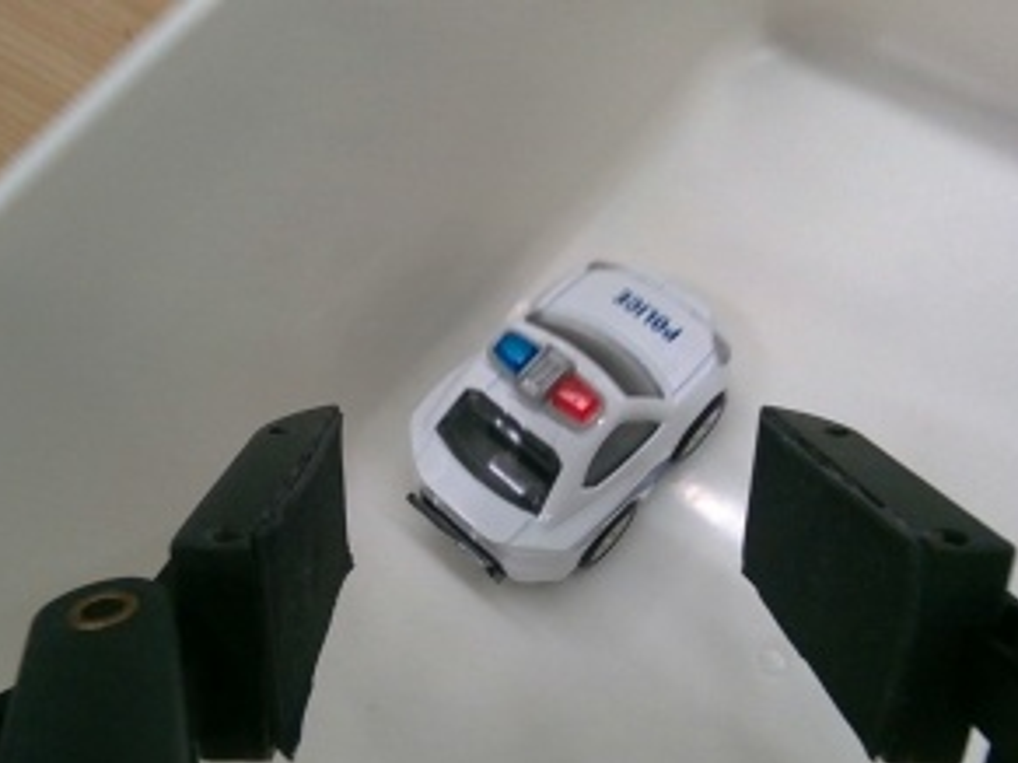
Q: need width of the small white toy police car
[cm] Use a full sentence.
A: Edge to edge, the small white toy police car spans 4.1 cm.
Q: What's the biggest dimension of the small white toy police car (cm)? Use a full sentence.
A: In the real world, the longest dimension of the small white toy police car is about 6.4 cm.
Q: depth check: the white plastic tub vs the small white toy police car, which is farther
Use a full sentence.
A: Of the white plastic tub and the small white toy police car, the one sitting further away is the white plastic tub.
